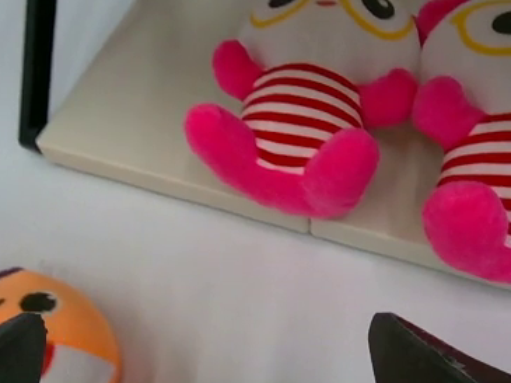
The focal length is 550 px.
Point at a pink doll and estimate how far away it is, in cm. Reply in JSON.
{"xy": [321, 65], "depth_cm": 33.5}
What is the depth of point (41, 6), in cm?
42.5
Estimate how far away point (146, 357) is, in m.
0.366
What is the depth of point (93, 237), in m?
0.419
